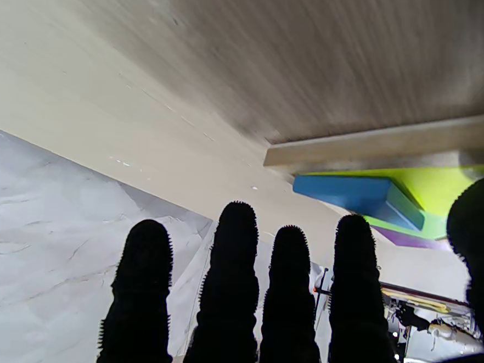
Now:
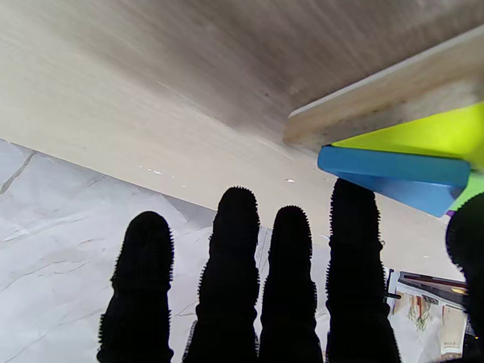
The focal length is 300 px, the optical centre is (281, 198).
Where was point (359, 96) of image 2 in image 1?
[324, 148]
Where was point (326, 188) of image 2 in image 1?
[284, 196]
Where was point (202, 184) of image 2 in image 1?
[170, 180]
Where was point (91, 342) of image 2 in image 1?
[31, 326]
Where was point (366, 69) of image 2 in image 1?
[331, 131]
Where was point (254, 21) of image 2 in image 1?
[263, 93]
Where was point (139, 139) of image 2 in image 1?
[125, 138]
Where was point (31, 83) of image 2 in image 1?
[40, 83]
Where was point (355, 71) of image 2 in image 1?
[323, 130]
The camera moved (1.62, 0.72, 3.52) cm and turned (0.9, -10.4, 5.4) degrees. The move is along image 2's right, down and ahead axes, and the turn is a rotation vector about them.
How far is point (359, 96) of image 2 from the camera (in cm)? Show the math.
Match in image 1: (324, 148)
Lens distortion: small
Without the rotation = (324, 148) rotated by (-0.9, 10.4, -5.4) degrees = (376, 144)
Parallax in y = 144 - 96 = 48 px
Pixels from centre = 144 - 198 = -54 px
Depth = (focal length * move down - pixels from centre * move ahead) / parallax = (300 * 0.72 - (-54) * 3.52) / 48 = (216 - (-190.08)) / 48 = 406.08 / 48 = 8.5 cm
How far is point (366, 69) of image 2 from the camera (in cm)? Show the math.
Match in image 1: (331, 131)
Lens distortion: small
Without the rotation = (331, 131) rotated by (-0.9, 10.4, -5.4) degrees = (382, 126)
Parallax in y = 126 - 69 = 57 px
Pixels from centre = 126 - 198 = -72 px
Depth = (focal length * move down - pixels from centre * move ahead) / parallax = (300 * 0.72 - (-72) * 3.52) / 57 = (216 - (-253.44)) / 57 = 469.44 / 57 = 8.2 cm
